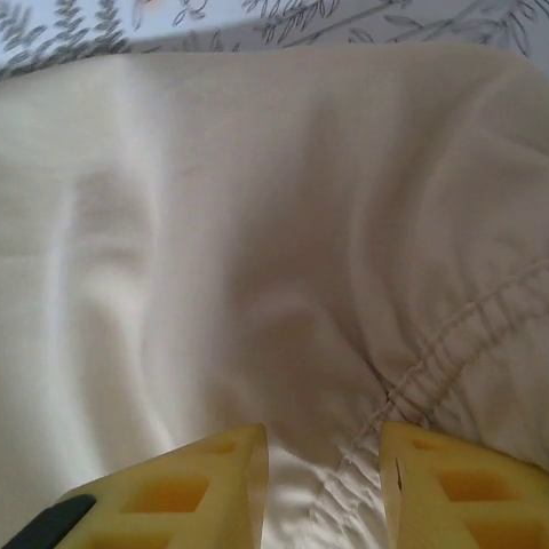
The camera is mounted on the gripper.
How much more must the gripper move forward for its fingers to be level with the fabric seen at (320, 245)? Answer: About 3.5 centimetres, forward only.
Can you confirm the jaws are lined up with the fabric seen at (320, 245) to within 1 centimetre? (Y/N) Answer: N
